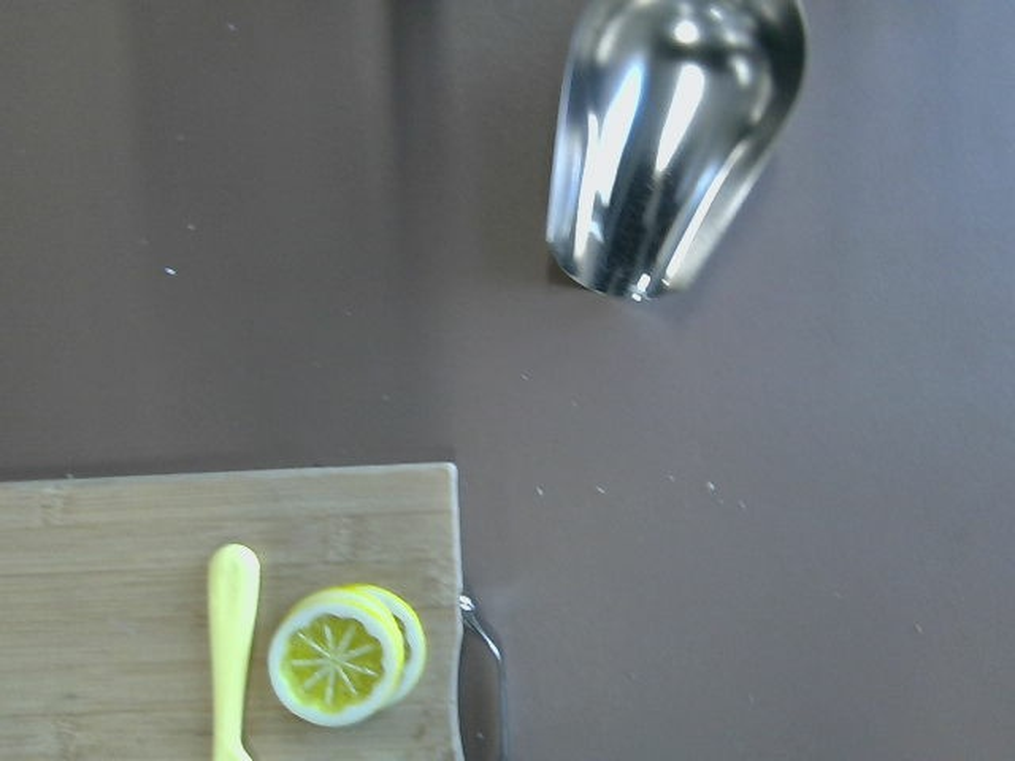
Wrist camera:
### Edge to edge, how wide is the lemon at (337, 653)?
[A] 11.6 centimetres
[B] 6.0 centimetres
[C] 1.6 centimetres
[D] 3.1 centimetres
[B]

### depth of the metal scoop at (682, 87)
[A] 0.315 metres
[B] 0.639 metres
[A]

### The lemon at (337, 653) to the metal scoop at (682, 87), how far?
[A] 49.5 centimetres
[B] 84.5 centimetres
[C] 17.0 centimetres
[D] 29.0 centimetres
[D]

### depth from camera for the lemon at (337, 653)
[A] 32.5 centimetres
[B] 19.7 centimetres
[A]

